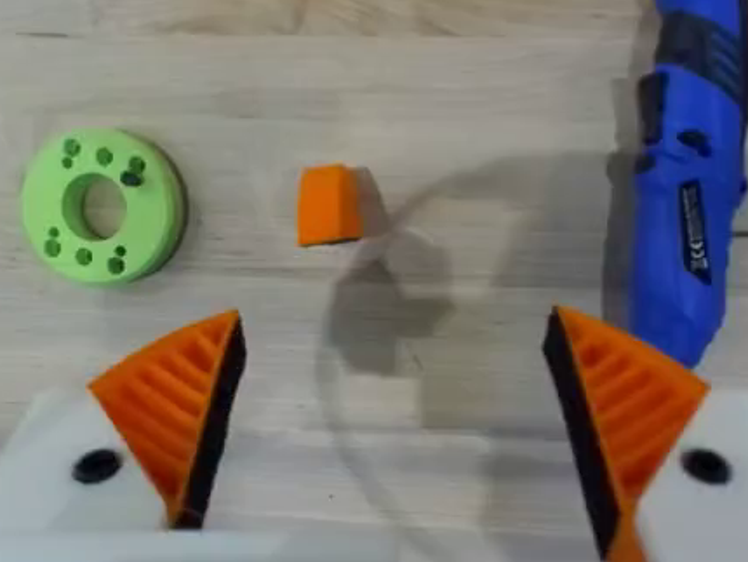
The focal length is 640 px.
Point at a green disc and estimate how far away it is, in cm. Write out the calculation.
Location: (89, 155)
Endpoints: (23, 206), (183, 206)
Size in the image = 183 - 23 = 160 px
Real size ≈ 9.1 cm
Depth = focal length × real size / size in the image = 640 × 9.1 / 160 = 36.4 cm
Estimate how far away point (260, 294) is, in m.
0.375
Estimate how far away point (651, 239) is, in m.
0.320
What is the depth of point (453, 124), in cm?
35.6
